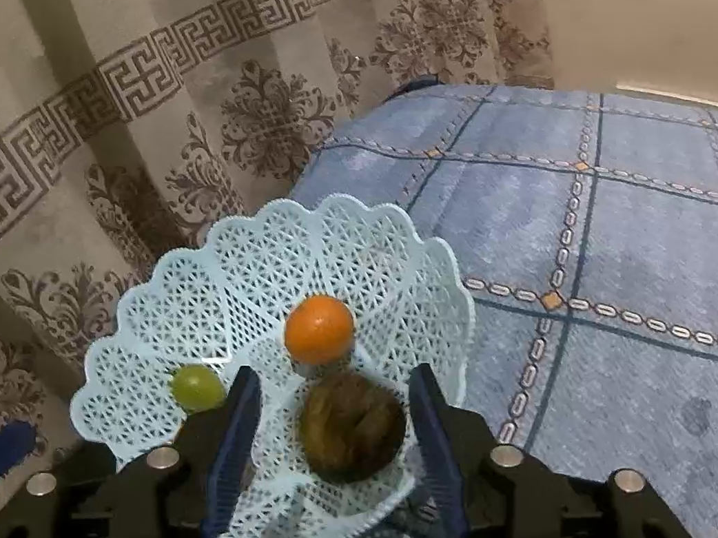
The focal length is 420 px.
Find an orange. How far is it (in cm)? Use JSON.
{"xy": [321, 324], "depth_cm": 21.8}
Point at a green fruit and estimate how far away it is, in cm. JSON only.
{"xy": [194, 386], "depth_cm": 22.5}
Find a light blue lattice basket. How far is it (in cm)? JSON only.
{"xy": [218, 302], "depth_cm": 27.5}
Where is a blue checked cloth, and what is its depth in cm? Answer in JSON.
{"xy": [677, 277], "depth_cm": 18.9}
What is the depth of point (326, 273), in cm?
26.5
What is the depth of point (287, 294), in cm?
27.4
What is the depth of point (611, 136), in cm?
29.6
